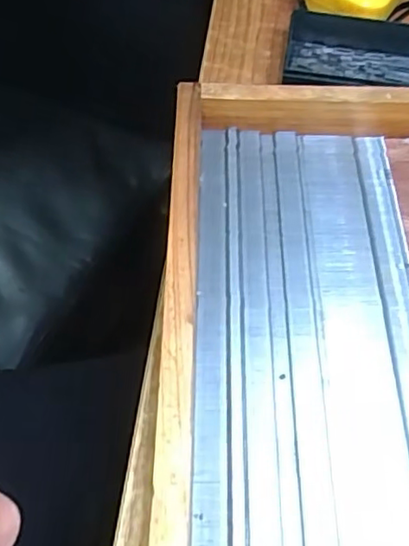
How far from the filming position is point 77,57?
3.297ft

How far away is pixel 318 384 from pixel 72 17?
0.820 meters

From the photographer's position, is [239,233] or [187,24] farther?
[187,24]

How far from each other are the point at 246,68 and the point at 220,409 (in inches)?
8.84

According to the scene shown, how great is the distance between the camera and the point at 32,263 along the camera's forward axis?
0.740 meters

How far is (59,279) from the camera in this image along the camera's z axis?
72.9cm

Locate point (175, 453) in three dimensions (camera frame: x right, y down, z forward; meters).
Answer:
(-0.009, 0.061, 0.221)

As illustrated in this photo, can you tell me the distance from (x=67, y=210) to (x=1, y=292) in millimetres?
126

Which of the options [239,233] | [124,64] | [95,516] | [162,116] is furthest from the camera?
[162,116]

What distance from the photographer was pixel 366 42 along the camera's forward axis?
37.4cm

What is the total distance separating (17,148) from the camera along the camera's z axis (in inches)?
31.86

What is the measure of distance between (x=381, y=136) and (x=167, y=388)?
0.633 ft

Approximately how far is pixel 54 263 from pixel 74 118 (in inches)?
8.88

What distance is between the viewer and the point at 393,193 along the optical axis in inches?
12.45

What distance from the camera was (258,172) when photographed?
0.323m

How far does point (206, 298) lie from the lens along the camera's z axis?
28.2 cm

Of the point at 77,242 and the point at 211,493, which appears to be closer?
the point at 211,493

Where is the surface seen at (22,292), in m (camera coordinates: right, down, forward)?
(-0.204, 0.019, 0.720)

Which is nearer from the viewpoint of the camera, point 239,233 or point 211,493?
point 211,493

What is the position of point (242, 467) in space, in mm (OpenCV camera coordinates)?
(15, 74, 244)

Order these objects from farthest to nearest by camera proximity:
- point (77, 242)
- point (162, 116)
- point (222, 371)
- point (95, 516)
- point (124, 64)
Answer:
1. point (162, 116)
2. point (124, 64)
3. point (77, 242)
4. point (95, 516)
5. point (222, 371)

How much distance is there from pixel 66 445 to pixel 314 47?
359mm

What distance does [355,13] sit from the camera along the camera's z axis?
36.4 centimetres
